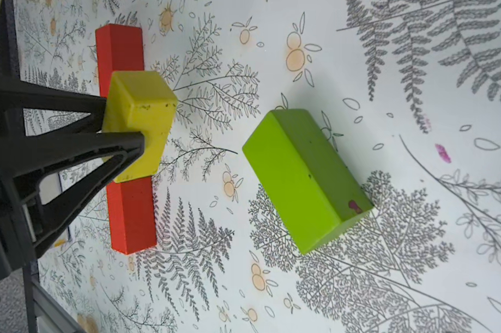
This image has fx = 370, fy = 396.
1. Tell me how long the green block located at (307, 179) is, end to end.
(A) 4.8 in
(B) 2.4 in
(B) 2.4 in
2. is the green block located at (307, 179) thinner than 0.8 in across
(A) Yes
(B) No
(B) No
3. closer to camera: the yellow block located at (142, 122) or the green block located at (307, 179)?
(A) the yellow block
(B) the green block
(B) the green block
